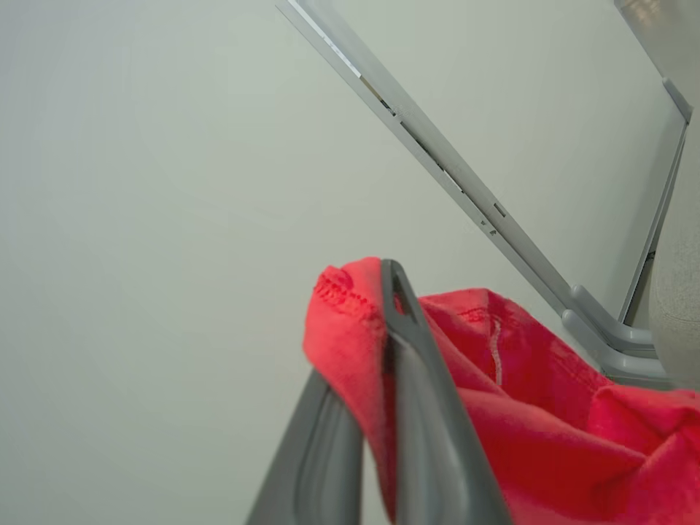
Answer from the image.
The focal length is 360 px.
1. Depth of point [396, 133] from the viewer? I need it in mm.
582mm.
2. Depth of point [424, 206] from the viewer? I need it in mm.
594mm.
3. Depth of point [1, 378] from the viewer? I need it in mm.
359mm.
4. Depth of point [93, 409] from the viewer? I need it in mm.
386mm.
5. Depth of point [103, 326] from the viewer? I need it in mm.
399mm.
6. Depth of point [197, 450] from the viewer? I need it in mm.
420mm.
